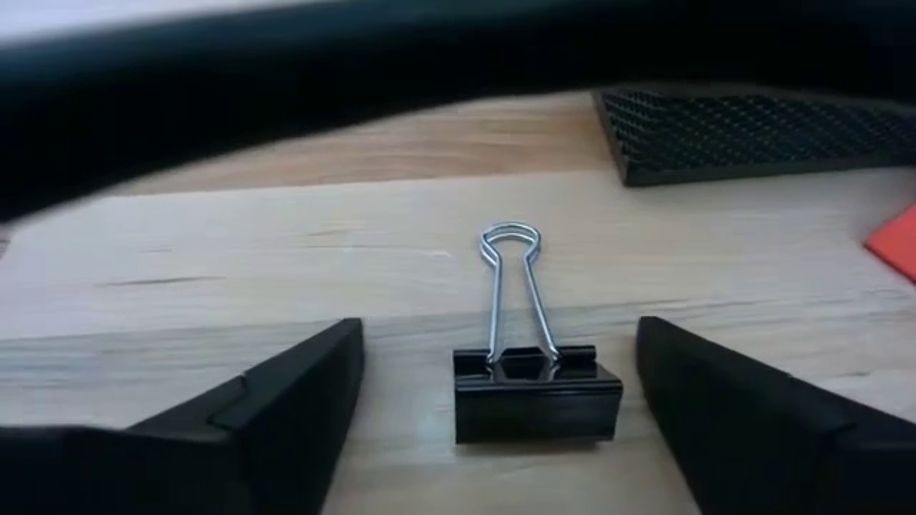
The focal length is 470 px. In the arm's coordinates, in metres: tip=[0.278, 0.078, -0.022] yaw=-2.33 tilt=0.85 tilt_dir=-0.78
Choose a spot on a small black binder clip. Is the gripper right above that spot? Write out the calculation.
Small black binder clip: at (538, 395)
Where the gripper would land: (504, 343)
Offset right in the image ≈ 0.004 m
Offset up in the image ≈ -0.016 m
Image right, in the arm's axes = (cos(yaw), sin(yaw)) = (cos(-2.33), sin(-2.33)) = (-0.688, -0.725)
Image up, in the arm's axes = (-sin(yaw), cos(yaw)) = (0.725, -0.688)
Move = offset right · image right + offset up · image up = 0.004 · (-0.688, -0.725) + (-0.016) · (0.725, -0.688) = (-0.014, 0.008) m
Goal = tip + move = (0.278, 0.078) + (-0.014, 0.008) = (0.264, 0.086) m
Length of the move = √((-0.014)² + 0.008²) = 0.016 m
Lined up (within 0.02 m)? 0.016 < 0.02, so yes
